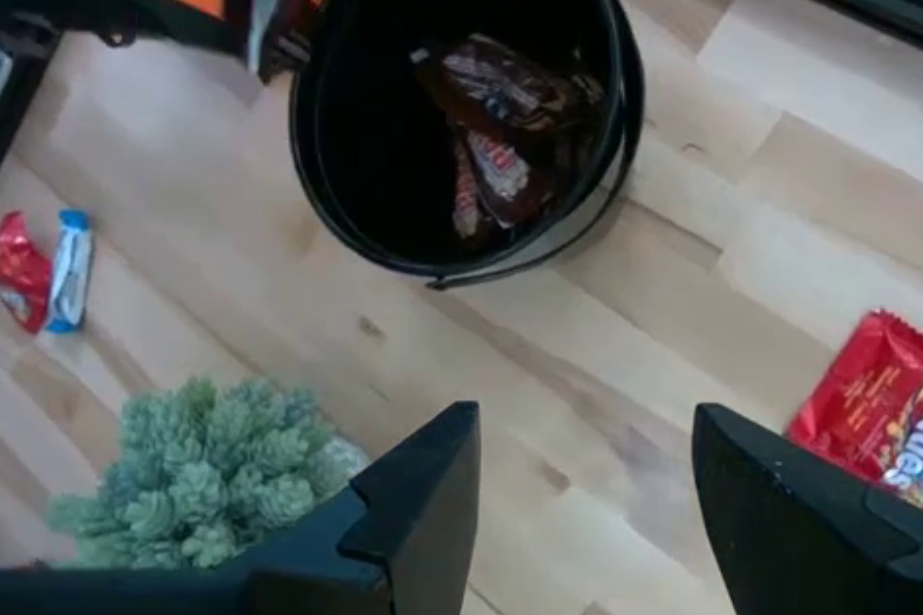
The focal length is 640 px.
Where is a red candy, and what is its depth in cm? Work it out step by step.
Location: (20, 264)
Edge pixels: (6, 214), (38, 331)
Size in the image = √((38 − 6)² + (331 − 214)²) = 121 px
True size ≈ 9.3 cm
Distance from the camera = focal length × true size ÷ size in the image = 640 × 9.3 ÷ 121 = 49.2 cm
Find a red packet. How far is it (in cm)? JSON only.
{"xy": [906, 399], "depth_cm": 28.1}
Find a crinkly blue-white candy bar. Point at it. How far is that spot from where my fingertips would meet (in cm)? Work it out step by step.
Where the fingertips would meet: pixel (605, 438), depth ≈ 10.9 cm
Crinkly blue-white candy bar: pixel (71, 262), depth ≈ 45.9 cm
Ahead = object depth − fingertip depth = 45.9 − 10.9 = 35.0 cm
Right of the fingertips ≈ -35.2 cm
Down from the fingertips ≈ -6.7 cm
Distance = √(ahead² + right² + down²) = √(35.0² + (-35.2)² + (-6.7)²) = 50.1 cm
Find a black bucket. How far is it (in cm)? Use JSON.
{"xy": [374, 156], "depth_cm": 31.3}
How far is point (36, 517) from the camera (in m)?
0.478
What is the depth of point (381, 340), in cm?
38.6
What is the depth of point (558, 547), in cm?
34.4
